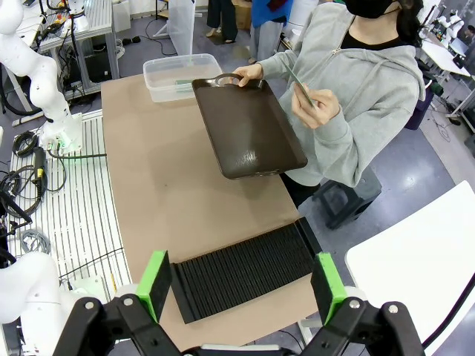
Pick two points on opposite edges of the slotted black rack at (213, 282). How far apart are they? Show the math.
Physical size ~ 17.3 cm
Edge pixels: (238, 243), (256, 297)
Apparent size = sqrt((256 - 238)**2 + (297 - 243)**2) = 57 px
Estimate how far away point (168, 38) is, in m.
2.733
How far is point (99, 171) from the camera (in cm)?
101.0
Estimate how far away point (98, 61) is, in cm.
205.3
